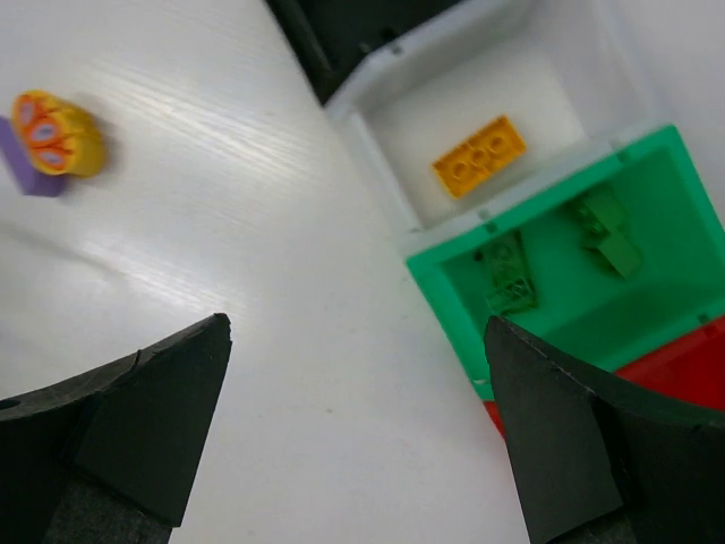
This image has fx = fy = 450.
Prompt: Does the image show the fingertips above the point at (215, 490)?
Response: Yes.

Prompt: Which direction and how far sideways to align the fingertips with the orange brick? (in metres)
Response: It comes to 0.082 m right.

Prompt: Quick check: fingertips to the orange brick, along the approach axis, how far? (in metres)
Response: Roughly 0.190 m.

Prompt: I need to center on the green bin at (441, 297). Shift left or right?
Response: I'm going with right.

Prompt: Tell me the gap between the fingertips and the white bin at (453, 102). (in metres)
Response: Looks like 0.247 m.

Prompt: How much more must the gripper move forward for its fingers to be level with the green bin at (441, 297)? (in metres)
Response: The green bin at (441, 297): 0.105 m.

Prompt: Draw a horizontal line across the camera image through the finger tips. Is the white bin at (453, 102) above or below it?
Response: In the camera image, the white bin at (453, 102) is above the finger tips.

